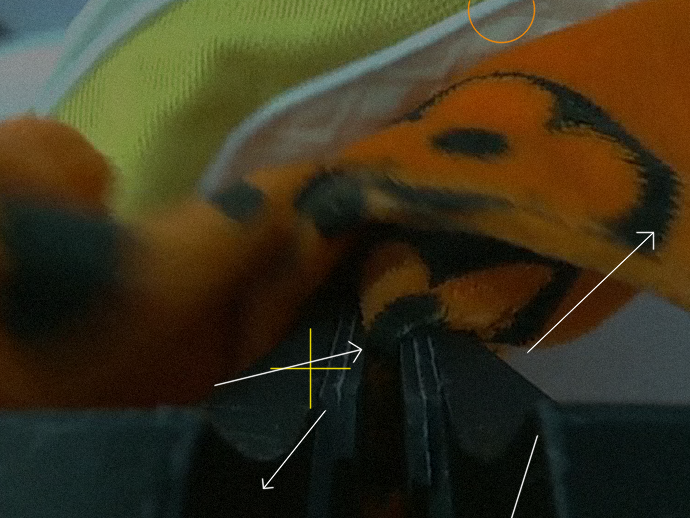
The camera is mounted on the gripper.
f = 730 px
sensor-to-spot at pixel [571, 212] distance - 11 centimetres
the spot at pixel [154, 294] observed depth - 11 centimetres
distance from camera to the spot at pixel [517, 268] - 12 centimetres
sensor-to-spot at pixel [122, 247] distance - 11 centimetres
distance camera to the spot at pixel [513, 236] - 11 centimetres
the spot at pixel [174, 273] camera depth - 11 centimetres
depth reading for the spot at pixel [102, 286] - 10 centimetres
